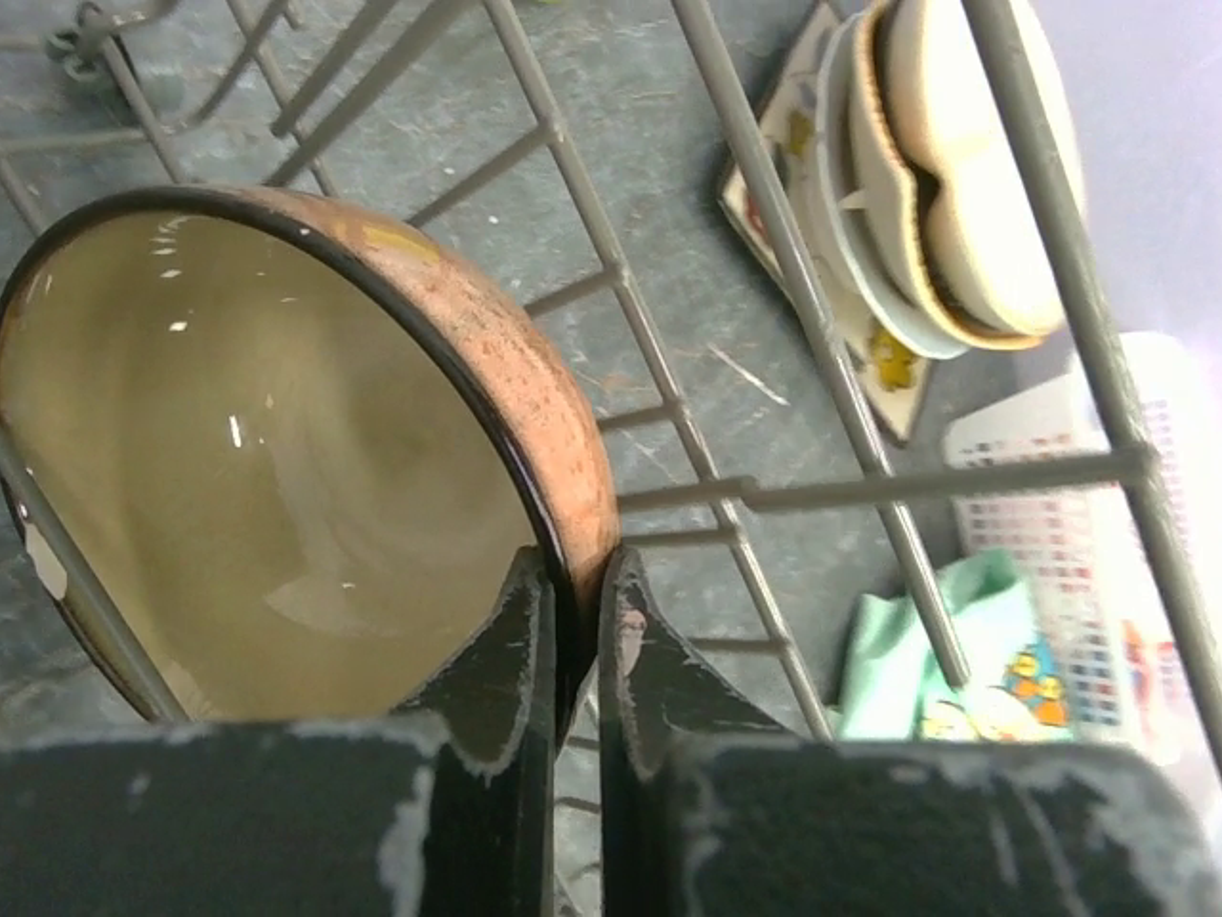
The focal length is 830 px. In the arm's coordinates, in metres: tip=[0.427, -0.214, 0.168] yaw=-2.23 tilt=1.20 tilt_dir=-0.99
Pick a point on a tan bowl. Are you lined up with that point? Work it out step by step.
Tan bowl: pixel (287, 402)
Going straight down, the gripper lands at: (439, 577)
Gap right in the picture ≈ -0.031 m
Gap up in the picture ≈ 0.040 m
Picture right, in the arm's axes = (cos(yaw), sin(yaw)) = (cos(-2.23), sin(-2.23)) = (-0.612, -0.790)
Picture up, in the arm's axes = (-sin(yaw), cos(yaw)) = (0.790, -0.612)
Move = gap right × picture right + gap up × picture up = -0.031 × (-0.612, -0.790) + 0.040 × (0.790, -0.612) = (0.051, 0.000) m
Goal = tip + move = (0.427, -0.214) + (0.051, 0.000) = (0.478, -0.214) m
Length of the move = √(0.051² + 0.000²) = 0.051 m
Lined up (within 0.02 m)? 0.051 ≥ 0.02, so no
